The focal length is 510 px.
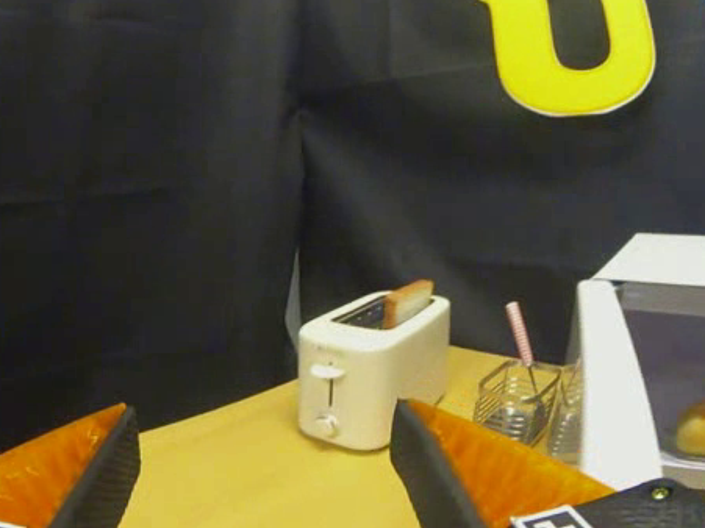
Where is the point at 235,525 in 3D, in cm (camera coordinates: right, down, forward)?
(-9.9, 29.6, 42.9)

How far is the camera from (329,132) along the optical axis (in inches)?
41.96

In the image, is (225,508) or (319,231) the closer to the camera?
(225,508)

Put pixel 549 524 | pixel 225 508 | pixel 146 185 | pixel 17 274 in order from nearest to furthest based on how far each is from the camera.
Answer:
pixel 549 524 → pixel 225 508 → pixel 17 274 → pixel 146 185

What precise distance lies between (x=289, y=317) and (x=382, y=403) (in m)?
0.643

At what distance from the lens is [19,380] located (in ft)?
2.281

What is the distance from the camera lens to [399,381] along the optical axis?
530 millimetres

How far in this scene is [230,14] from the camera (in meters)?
0.890

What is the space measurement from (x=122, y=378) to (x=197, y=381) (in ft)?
0.524

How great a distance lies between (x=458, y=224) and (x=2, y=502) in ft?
2.846

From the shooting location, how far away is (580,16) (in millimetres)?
674

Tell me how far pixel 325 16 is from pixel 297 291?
722 mm

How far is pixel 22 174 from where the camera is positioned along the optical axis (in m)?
0.661

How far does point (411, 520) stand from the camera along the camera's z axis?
431 millimetres

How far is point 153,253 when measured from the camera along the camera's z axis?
85.2 cm

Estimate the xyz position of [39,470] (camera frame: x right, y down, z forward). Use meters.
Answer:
(-0.073, 0.062, 0.100)

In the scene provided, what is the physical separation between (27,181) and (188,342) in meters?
0.452

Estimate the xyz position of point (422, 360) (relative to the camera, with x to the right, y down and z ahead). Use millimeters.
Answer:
(82, 126, 573)

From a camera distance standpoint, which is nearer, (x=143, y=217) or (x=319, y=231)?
(x=143, y=217)

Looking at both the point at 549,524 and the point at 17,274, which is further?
the point at 17,274

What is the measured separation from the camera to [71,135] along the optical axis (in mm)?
710

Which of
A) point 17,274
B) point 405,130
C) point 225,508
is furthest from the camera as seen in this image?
point 405,130

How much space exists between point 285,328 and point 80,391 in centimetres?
46.5
